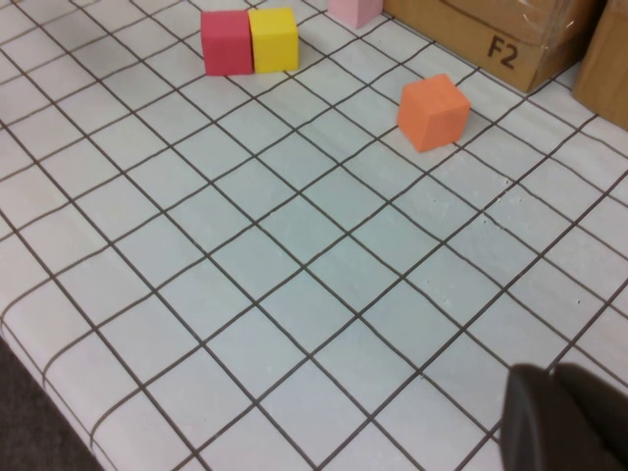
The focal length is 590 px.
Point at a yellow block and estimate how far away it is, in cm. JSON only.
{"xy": [273, 25], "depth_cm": 46.8}
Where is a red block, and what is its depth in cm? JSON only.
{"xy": [226, 29], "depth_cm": 46.1}
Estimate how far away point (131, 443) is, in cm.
31.2
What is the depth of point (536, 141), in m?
0.45
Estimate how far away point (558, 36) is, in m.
0.44
